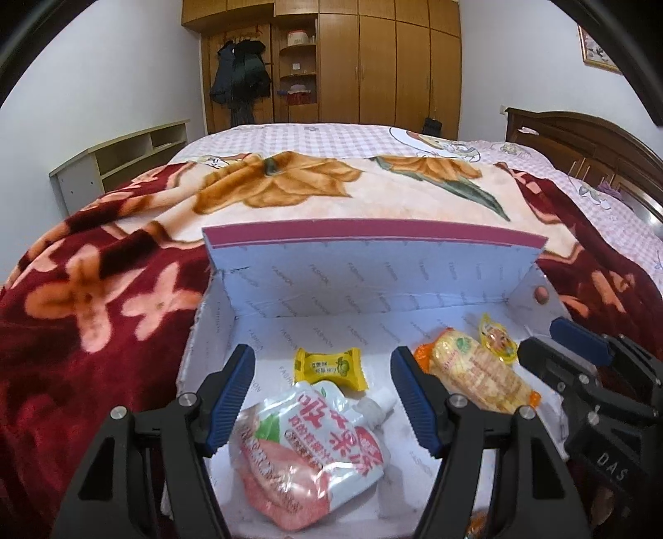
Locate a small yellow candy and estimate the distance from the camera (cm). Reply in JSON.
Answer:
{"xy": [329, 367], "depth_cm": 15.8}

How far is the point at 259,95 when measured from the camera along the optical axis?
2354mm

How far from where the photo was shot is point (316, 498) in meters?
0.088

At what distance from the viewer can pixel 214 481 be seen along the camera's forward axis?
0.367ft

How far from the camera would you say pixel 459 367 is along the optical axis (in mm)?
146

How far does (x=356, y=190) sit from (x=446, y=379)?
0.376 metres

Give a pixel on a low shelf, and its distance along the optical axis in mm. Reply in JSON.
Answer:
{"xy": [120, 162], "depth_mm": 991}

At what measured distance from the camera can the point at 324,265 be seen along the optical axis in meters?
0.177

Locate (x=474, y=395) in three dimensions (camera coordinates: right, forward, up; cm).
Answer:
(10.1, 13.2, -7.3)

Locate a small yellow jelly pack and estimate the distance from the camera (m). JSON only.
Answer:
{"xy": [497, 337], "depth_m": 0.165}

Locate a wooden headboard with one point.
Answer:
(588,137)

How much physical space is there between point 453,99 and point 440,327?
3.122 metres

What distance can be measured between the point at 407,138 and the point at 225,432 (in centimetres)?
87.5

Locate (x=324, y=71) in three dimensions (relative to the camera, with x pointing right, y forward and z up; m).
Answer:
(0.042, 1.896, 2.133)

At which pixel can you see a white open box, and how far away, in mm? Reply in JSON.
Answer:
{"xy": [364, 265], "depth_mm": 179}

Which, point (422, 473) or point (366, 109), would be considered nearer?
point (422, 473)

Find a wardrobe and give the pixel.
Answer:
(373,62)

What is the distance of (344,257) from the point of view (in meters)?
0.173

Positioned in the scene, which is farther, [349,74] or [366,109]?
[366,109]

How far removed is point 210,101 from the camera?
2.391 m

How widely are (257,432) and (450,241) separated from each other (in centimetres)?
17.1

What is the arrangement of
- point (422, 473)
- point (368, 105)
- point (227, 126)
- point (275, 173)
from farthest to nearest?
point (227, 126) > point (368, 105) > point (275, 173) > point (422, 473)

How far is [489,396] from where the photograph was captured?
12.8cm
